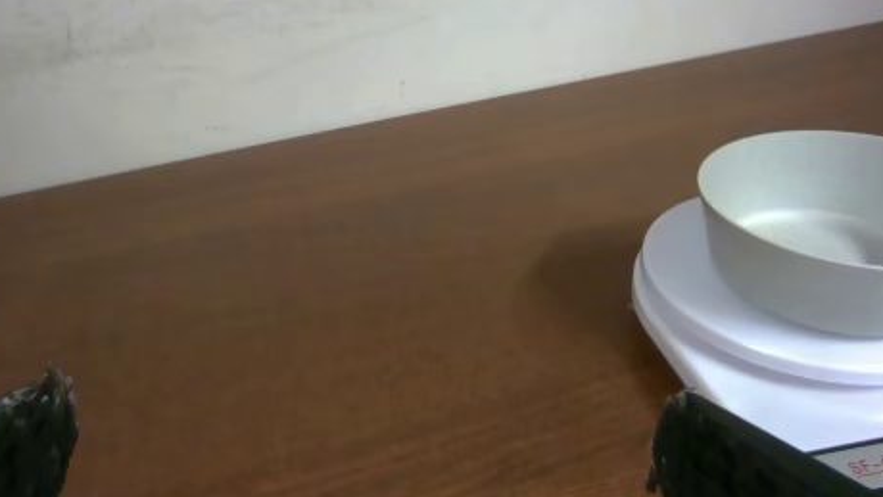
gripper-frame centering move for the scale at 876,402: Right: 20 cm, down: 11 cm.
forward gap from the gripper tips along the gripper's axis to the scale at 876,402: 12 cm.
